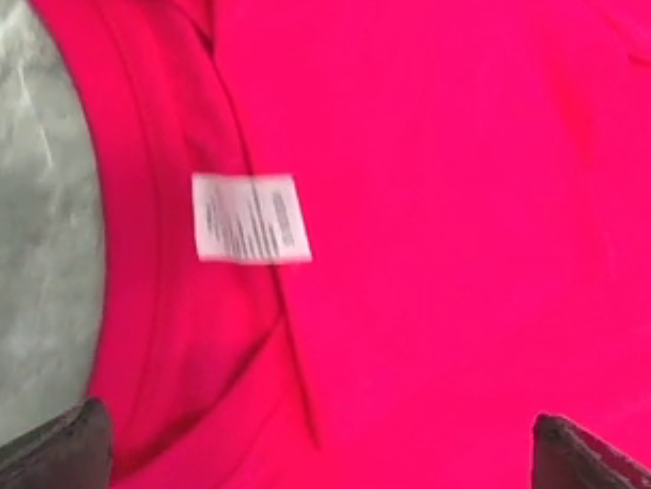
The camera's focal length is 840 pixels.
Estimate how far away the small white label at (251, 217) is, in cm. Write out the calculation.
Real size ≈ 2.6 cm
Edges: (251, 178), (251, 263)
Size in pixels = 263 - 178 = 85 px
Distance = focal length × real size / size in pixels = 840 × 2.6 / 85 = 25.7 cm
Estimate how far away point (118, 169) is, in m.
0.241
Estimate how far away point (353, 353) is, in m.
0.297
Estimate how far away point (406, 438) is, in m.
0.322
